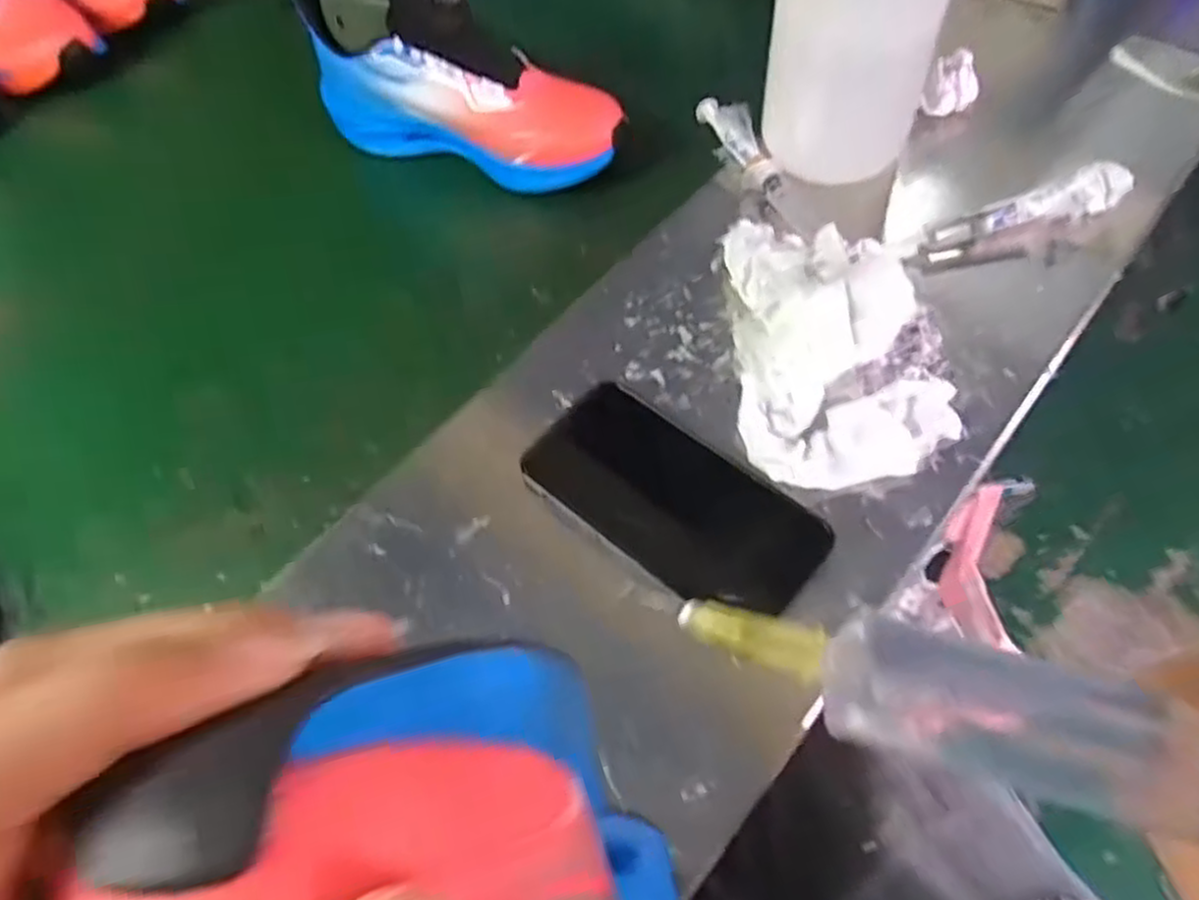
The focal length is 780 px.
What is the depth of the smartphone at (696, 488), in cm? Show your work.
Edge pixels: (553, 423), (802, 590)
True size across the view ~ 14.7 cm
Size in the image = sqrt((802 - 553)**2 + (590 - 423)**2) = 300 px
Depth = focal length * true size / size in the image = 780 * 14.7 / 300 = 38.2 cm
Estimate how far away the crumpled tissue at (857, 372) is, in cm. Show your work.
Edge pixels: (832, 225), (832, 492)
True size across the view ~ 14.2 cm
Size in the image = 492 - 225 = 267 px
Depth = focal length * true size / size in the image = 780 * 14.2 / 267 = 41.5 cm
